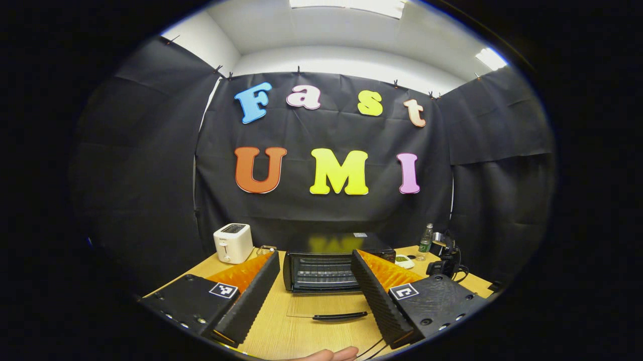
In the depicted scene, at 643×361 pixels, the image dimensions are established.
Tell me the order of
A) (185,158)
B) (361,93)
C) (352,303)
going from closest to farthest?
(352,303) < (185,158) < (361,93)

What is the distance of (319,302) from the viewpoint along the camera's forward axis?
1.117 feet

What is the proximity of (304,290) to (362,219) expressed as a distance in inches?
21.20

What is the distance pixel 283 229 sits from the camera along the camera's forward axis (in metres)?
0.794

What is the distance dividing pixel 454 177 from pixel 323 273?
1.008 meters

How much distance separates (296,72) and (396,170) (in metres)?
1.020

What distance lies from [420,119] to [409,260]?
0.987 meters

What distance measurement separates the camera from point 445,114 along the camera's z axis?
773mm

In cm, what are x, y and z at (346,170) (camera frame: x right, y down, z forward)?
(14.6, -8.3, 84.4)

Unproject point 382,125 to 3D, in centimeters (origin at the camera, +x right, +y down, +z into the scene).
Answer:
(39.9, -42.7, 89.9)

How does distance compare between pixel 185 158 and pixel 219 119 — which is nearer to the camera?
pixel 185 158

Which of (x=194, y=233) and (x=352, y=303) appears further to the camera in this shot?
(x=194, y=233)

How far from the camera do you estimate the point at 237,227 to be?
62.5cm

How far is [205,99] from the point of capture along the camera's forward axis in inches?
27.33

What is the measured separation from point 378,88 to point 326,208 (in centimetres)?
102.3

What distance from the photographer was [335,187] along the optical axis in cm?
83.1

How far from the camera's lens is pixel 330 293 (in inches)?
14.66

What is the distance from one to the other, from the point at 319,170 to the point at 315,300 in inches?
26.44

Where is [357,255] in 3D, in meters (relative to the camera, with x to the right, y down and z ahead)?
(0.034, 0.073, 0.129)

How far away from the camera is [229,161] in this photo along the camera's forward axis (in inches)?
31.36

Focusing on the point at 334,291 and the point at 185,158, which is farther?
the point at 185,158

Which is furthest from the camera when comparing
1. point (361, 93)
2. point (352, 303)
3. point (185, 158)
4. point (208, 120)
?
point (361, 93)

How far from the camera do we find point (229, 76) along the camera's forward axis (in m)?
0.815
